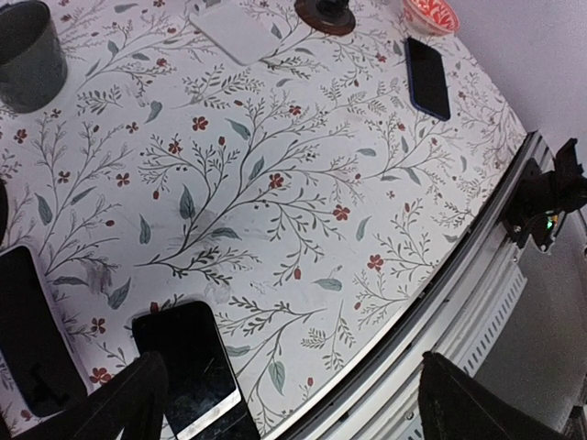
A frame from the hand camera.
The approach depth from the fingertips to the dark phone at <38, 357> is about 5 cm.
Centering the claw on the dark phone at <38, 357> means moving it 21 cm to the left and 10 cm down.
